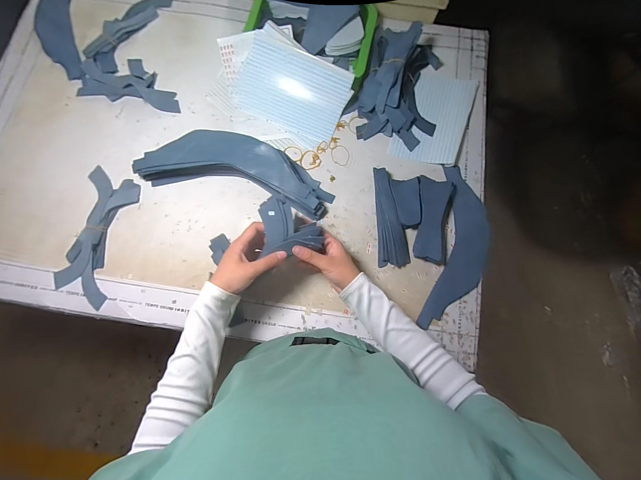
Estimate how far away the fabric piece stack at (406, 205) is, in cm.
51.1
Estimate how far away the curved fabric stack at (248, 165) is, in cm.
50.6
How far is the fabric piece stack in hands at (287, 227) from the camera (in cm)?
39.4
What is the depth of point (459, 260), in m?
0.497
